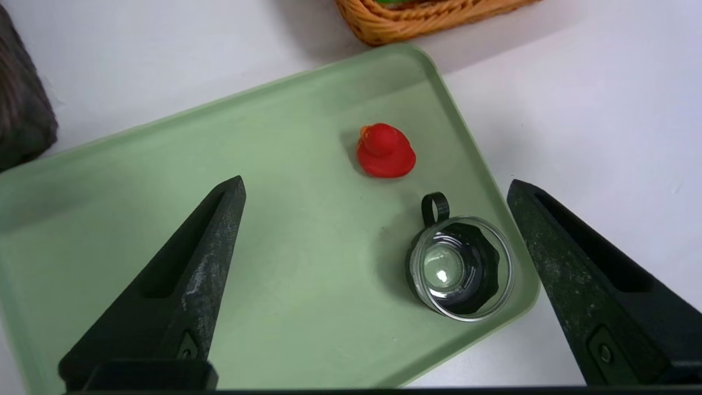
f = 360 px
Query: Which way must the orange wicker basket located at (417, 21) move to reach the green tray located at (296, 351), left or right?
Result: Left.
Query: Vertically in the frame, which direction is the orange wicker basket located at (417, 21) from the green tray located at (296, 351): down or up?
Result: Up.
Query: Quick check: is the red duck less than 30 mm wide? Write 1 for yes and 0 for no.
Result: 0
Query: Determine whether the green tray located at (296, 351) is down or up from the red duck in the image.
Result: Down.
